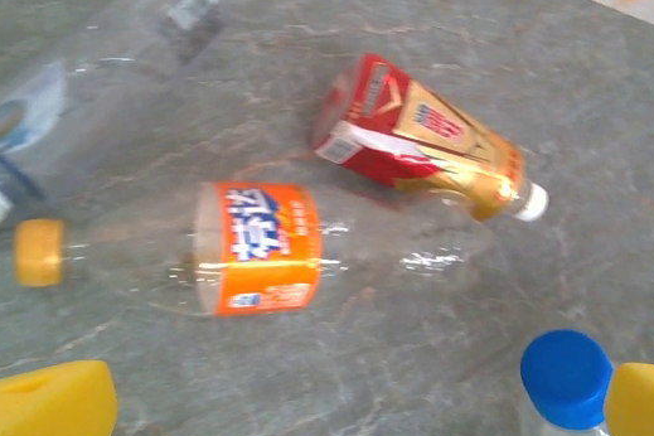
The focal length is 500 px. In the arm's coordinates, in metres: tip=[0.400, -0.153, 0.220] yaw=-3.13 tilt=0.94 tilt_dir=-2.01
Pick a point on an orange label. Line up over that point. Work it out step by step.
Orange label: pixel (271, 224)
Where the gripper would land: (163, 388)
Gap right in the picture ~ 0.029 m
Gap up in the picture ~ 0.075 m
Picture right, in the arm's axes = (cos(yaw), sin(yaw)) = (cos(-3.13), sin(-3.13)) = (-1.000, -0.012)
Picture up, in the arm's axes = (-sin(yaw), cos(yaw)) = (0.012, -1.000)
Move = gap right * picture right + gap up * picture up = 0.029 * (-1.000, -0.012) + 0.075 * (0.012, -1.000) = (-0.028, -0.075) m
Goal = tip + move = (0.400, -0.153) + (-0.028, -0.075) = (0.372, -0.228) m
Distance to move = sqrt((-0.028)**2 + (-0.075)**2) = 0.080 m
Lined up already (within 0.02 m)? 0.080 >= 0.02, so no
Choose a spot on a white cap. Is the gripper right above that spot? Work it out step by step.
White cap: pixel (537, 203)
Where the gripper would land: (163, 388)
Gap right in the picture ~ 0.246 m
Gap up in the picture ~ 0.130 m
Picture right, in the arm's axes = (cos(yaw), sin(yaw)) = (cos(-3.13), sin(-3.13)) = (-1.000, -0.012)
Picture up, in the arm's axes = (-sin(yaw), cos(yaw)) = (0.012, -1.000)
Move = gap right * picture right + gap up * picture up = 0.246 * (-1.000, -0.012) + 0.130 * (0.012, -1.000) = (-0.244, -0.133) m
Goal = tip + move = (0.400, -0.153) + (-0.244, -0.133) = (0.156, -0.286) m
Distance to move = sqrt((-0.244)**2 + (-0.133)**2) = 0.278 m
Lined up (within 0.02 m)? 0.278 >= 0.02, so no
